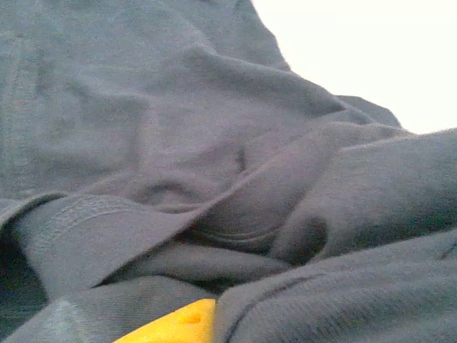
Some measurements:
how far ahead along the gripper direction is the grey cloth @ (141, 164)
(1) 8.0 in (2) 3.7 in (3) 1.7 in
(2) 3.7 in
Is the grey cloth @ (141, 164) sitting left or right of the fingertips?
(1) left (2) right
(1) left
